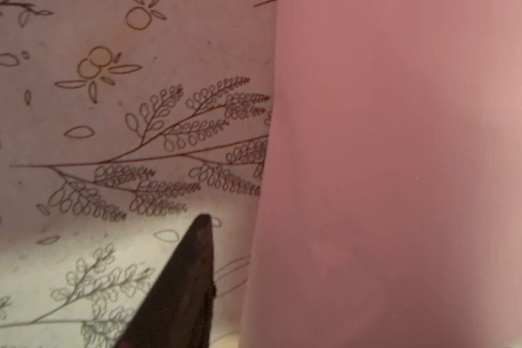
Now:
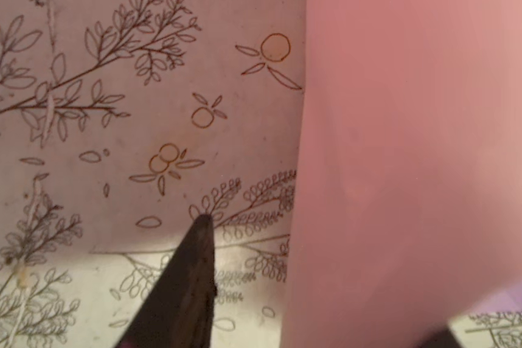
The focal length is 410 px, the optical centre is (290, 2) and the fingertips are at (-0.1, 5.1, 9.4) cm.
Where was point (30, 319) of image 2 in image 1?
out of view
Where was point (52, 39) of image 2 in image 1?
out of view
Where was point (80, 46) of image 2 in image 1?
out of view
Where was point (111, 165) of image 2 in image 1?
[32, 70]
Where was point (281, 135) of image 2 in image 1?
[227, 40]
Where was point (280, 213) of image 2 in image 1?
[226, 121]
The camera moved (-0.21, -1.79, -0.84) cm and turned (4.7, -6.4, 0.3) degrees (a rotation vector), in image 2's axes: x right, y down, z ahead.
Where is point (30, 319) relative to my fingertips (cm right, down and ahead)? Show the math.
In image 1: out of view, so can't triangulate
Estimated depth ~ 10.9 cm
Right of the camera ~ -6.9 cm
Down from the camera ~ 7.9 cm
From the fingertips = (right, down, depth) - fingertips = (-6.9, 7.9, 10.9) - (-0.1, 5.1, 9.4) = (-6.8, 2.8, 1.5) cm
If I closed now, would that point be between the fingertips? no
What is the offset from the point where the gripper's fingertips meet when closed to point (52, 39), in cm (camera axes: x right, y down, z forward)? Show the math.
In image 1: out of view, so can't triangulate
Estimated depth ~ 10.8 cm
Right of the camera = (x - centre x) * depth / focal length = (52 - 290) * 10.8 / 410 = -6.3 cm
Down from the camera = (y - centre y) * depth / focal length = (39 - 2) * 10.8 / 410 = 1.0 cm
From the fingertips = (right, down, depth) - fingertips = (-6.3, 1.0, 10.8) - (-0.1, 5.1, 9.4) = (-6.2, -4.1, 1.4) cm
If I closed now, would that point be between the fingertips? no
